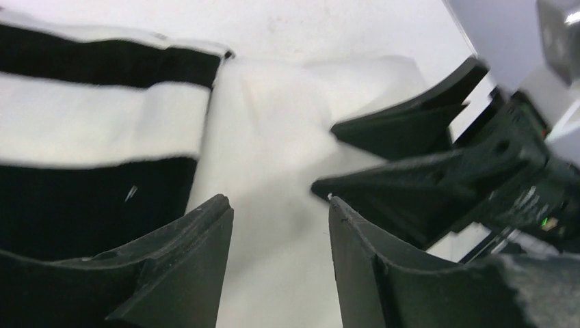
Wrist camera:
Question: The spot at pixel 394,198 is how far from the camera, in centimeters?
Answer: 17.8 cm

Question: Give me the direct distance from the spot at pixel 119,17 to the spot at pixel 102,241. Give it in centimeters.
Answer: 33.3 cm

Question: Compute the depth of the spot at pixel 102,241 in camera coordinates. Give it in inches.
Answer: 6.9 in

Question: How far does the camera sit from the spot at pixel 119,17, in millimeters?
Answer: 381 mm

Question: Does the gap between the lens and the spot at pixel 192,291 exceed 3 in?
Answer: yes

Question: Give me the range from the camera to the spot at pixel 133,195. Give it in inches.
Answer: 7.2 in

